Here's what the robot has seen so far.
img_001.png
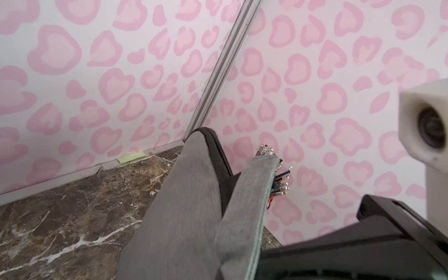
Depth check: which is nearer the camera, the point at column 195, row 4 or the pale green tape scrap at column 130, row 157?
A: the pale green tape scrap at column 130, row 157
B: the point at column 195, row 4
B

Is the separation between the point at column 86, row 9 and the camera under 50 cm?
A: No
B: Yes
B

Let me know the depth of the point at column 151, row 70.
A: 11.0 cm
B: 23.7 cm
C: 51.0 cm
C

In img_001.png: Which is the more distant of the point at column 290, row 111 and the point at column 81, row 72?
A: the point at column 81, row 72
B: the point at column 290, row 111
B

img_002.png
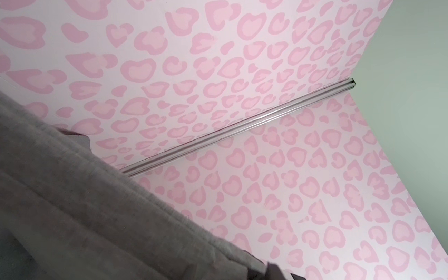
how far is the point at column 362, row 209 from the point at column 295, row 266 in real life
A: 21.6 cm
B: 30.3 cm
B

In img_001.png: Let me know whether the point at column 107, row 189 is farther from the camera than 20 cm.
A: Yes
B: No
A

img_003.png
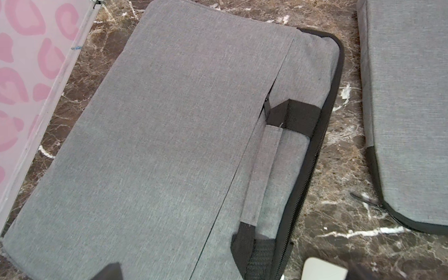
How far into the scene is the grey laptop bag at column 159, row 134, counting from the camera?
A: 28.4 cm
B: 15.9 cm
A

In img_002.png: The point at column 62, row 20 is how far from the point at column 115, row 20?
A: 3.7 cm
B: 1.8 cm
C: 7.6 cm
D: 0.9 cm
C

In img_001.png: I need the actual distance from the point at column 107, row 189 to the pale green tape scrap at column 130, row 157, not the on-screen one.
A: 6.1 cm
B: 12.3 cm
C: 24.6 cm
B

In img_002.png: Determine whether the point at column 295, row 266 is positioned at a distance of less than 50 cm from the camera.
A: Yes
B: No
B

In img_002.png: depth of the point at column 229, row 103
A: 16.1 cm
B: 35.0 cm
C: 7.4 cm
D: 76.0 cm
D

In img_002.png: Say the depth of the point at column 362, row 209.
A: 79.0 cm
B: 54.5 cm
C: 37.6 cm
A

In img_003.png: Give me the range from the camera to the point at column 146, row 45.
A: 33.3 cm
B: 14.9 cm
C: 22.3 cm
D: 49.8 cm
A

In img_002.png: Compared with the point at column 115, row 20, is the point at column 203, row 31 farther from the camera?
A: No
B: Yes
B

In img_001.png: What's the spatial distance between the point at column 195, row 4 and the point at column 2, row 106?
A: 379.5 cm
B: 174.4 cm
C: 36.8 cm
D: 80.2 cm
C

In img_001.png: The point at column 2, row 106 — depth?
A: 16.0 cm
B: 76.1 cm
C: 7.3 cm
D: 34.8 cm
D

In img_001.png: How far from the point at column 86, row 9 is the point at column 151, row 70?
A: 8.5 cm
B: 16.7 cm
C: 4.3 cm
B

